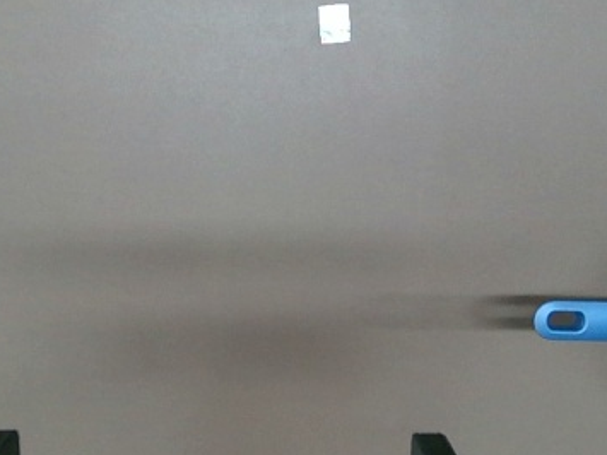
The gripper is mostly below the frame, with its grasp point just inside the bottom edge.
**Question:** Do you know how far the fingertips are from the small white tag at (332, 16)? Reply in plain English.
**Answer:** The small white tag at (332, 16) lies roughly 43.5 cm from the fingertips.

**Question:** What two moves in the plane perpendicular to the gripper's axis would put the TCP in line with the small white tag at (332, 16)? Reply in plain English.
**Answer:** The sideways and vertical offset from the gripper's axis to the small white tag at (332, 16) is 6.9 cm to the right and 17.5 cm up.

